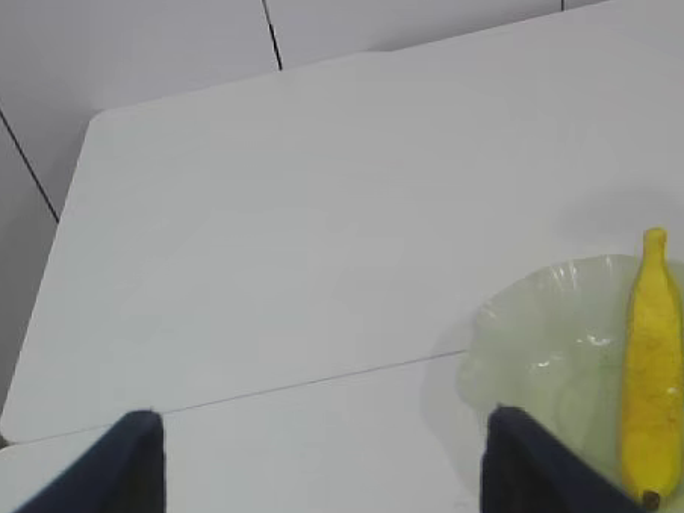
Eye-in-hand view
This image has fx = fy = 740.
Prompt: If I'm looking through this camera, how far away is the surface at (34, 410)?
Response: approximately 628 millimetres

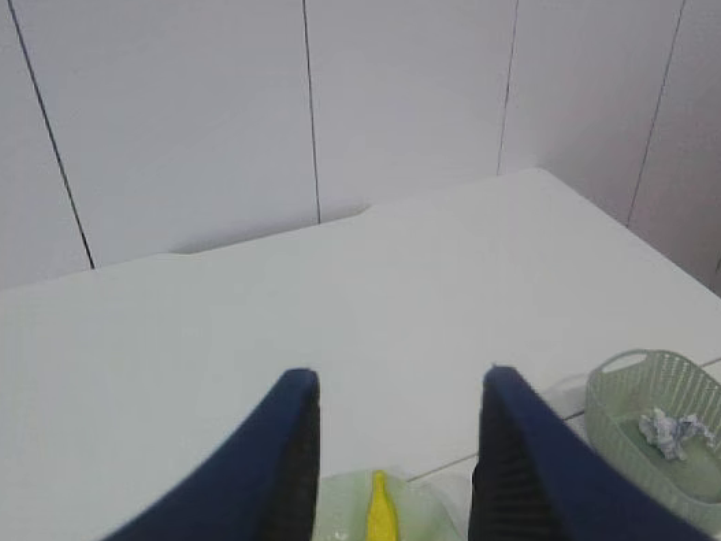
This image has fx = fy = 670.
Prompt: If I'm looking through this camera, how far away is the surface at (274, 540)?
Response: approximately 83 millimetres

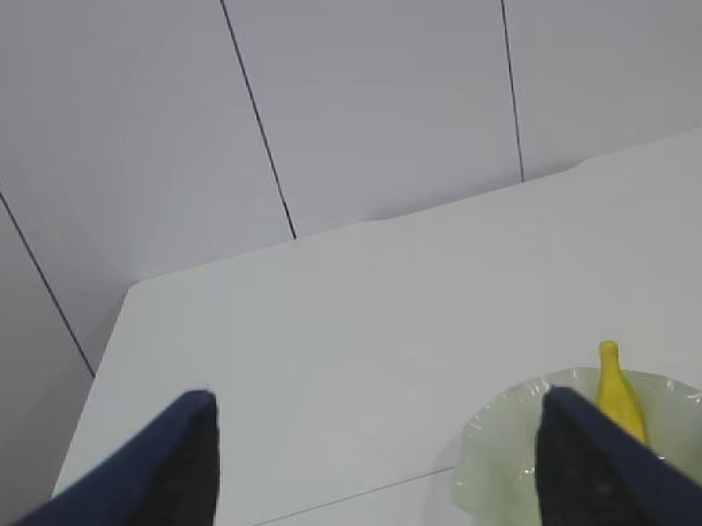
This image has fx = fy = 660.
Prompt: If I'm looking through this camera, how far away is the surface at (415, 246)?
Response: approximately 967 millimetres

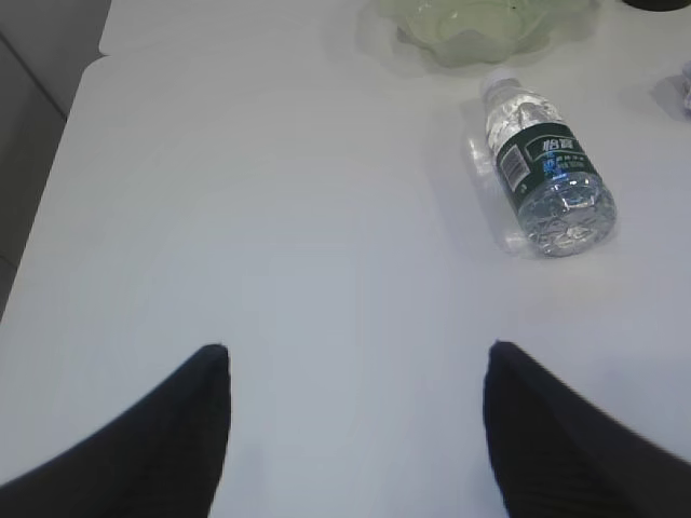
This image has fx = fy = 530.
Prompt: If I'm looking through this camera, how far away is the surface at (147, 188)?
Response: approximately 513 millimetres

